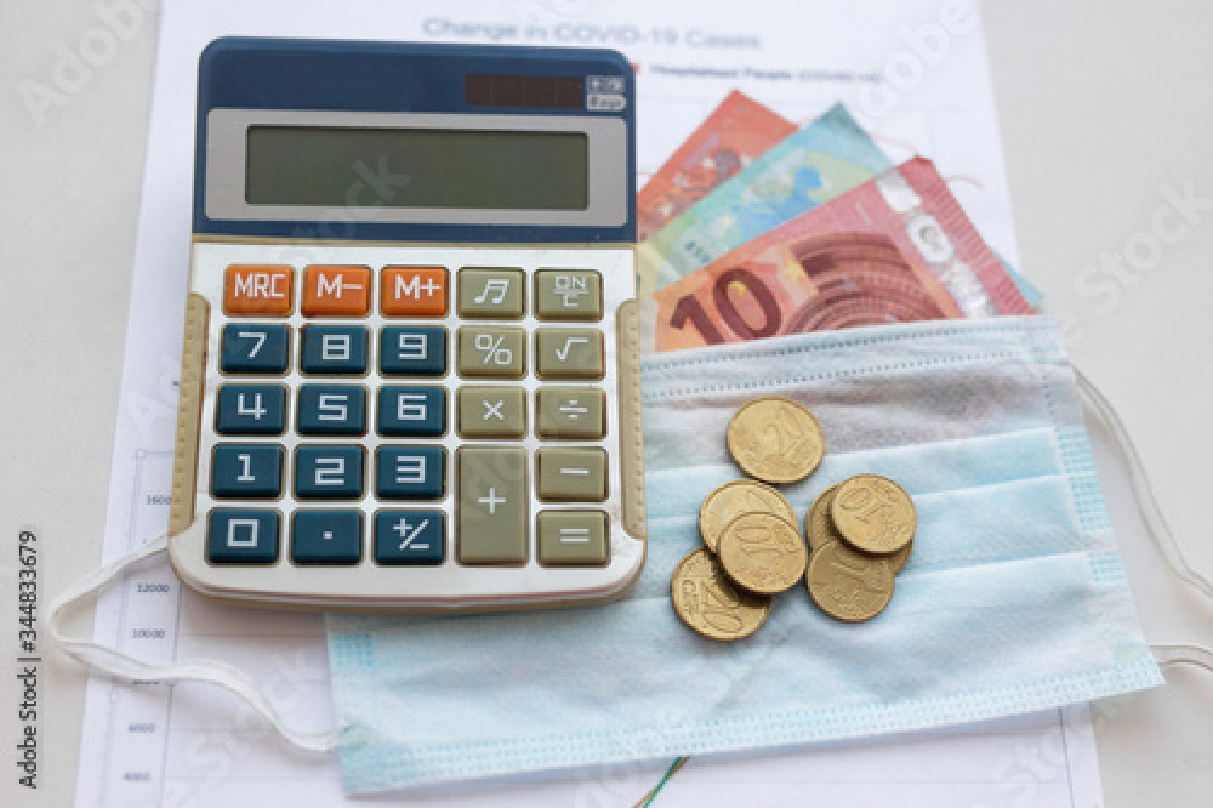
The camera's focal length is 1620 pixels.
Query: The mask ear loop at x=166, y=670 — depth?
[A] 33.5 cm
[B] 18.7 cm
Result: [A] 33.5 cm
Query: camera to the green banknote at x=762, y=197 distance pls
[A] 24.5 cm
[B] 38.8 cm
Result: [B] 38.8 cm
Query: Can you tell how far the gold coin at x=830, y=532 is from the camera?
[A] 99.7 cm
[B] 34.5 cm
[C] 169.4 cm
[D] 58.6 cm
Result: [B] 34.5 cm
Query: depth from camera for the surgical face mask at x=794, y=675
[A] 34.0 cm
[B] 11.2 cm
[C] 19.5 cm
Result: [A] 34.0 cm
